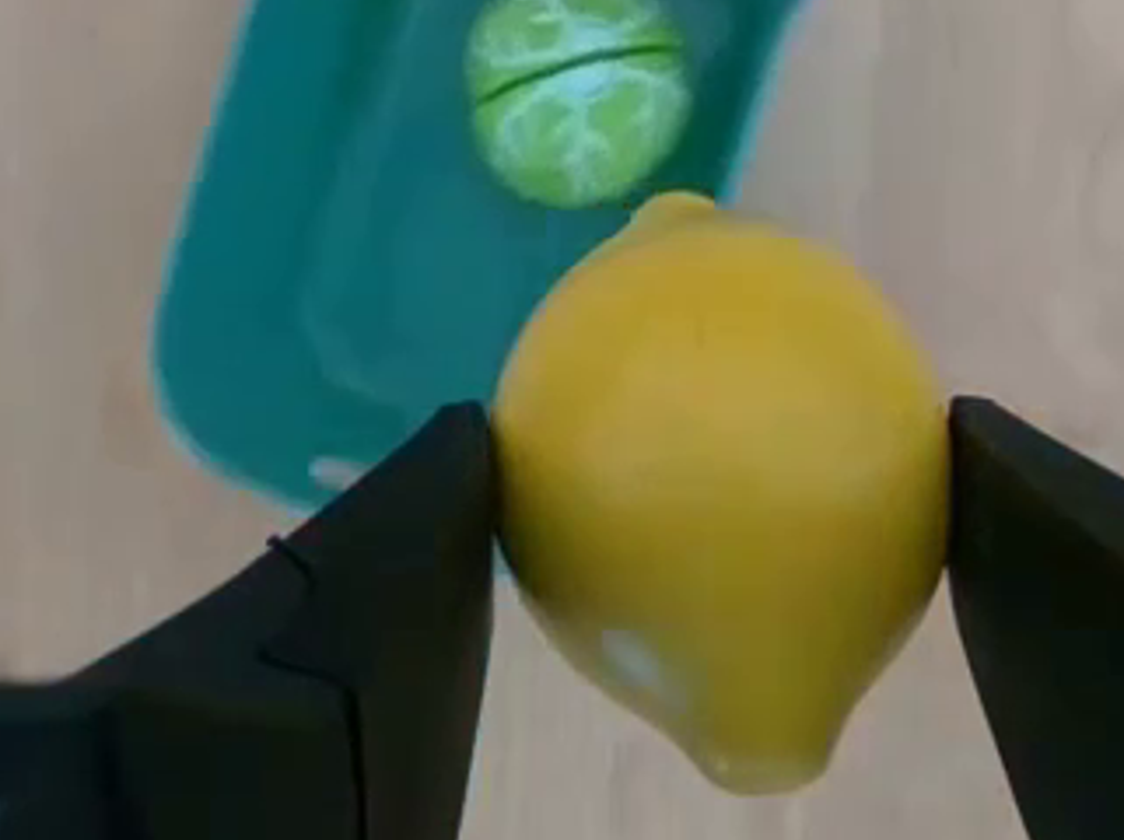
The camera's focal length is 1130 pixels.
1. In terms of distance to the camera, which is greater: the lemon at (x=716, y=481) or the fruit at (x=572, y=82)?
The fruit is the farther one.
2. Would a 3 inches slot accommodate the lemon at (x=716, y=481) widthwise?
Yes.
